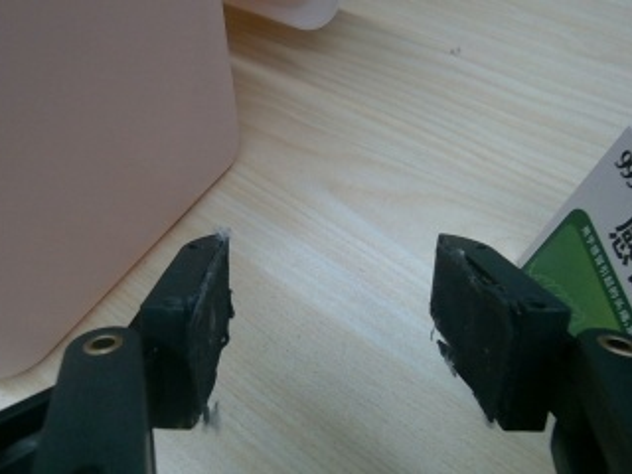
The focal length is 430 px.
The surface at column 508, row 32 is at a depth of 26.7 cm.
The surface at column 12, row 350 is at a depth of 13.7 cm.
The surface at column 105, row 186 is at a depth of 13.8 cm.
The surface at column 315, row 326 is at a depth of 16.4 cm.
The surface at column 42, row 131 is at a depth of 11.0 cm.
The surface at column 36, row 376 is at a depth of 15.0 cm.
